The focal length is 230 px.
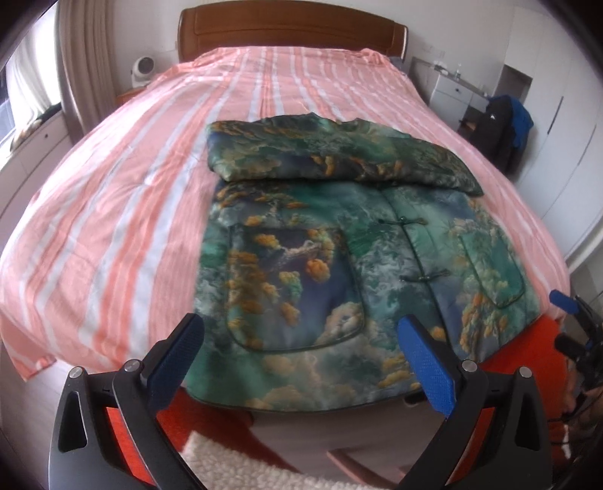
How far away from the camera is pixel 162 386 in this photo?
0.06 m

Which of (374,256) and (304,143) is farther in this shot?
(304,143)

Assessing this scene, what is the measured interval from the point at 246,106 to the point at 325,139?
0.42 metres

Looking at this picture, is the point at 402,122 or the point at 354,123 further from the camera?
the point at 402,122

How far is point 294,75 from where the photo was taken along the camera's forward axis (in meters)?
1.07

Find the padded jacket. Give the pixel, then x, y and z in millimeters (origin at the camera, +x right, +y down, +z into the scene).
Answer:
(339, 241), at (51, -13, 288)

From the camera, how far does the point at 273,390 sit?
184 mm

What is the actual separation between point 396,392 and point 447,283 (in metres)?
0.16

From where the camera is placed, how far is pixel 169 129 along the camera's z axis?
50.1 centimetres

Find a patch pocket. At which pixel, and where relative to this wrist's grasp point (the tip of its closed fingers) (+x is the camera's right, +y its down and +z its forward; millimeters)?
(297, 286), offset (-1, 1, 113)

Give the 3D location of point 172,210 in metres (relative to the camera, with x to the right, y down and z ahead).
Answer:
(-0.189, -0.062, 0.314)

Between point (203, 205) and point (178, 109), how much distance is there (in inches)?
22.00

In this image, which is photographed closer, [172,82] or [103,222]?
[103,222]

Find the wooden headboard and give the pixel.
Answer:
(294,29)

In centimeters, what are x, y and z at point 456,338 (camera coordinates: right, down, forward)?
(18.8, 10.2, 22.0)

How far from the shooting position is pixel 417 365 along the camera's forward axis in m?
0.08

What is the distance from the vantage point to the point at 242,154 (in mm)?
336

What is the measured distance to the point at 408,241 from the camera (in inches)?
11.92

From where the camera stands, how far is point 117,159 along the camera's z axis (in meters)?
0.41

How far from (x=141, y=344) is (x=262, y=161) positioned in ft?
0.98

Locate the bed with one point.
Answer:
[112, 210]
